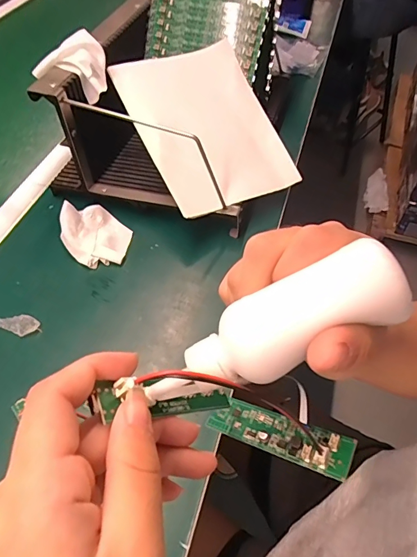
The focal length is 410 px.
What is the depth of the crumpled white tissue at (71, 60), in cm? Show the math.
Endpoints: (37, 80), (87, 30)
Physical size: about 8.6 cm
Size in the image = sqrt((87 - 37)^2 + (80 - 30)^2) = 71 px
Depth = focal length * physical size / size in the image = 410 * 8.6 / 71 = 49.7 cm
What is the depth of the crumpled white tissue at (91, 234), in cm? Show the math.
Endpoints: (60, 234), (133, 234)
Physical size: about 9.4 cm
Size in the image = 133 - 60 = 73 px
Depth = focal length * physical size / size in the image = 410 * 9.4 / 73 = 52.8 cm
